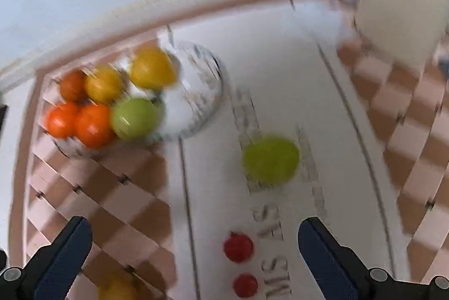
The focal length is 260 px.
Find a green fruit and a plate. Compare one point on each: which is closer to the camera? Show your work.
Green fruit: pixel (270, 159), depth ~ 25.5 cm
Plate: pixel (211, 95), depth ~ 33.2 cm
Comparison: 25.5 < 33.2
Closer: green fruit
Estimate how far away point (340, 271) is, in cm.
6.8
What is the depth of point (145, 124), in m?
0.314
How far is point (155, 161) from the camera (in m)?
0.337
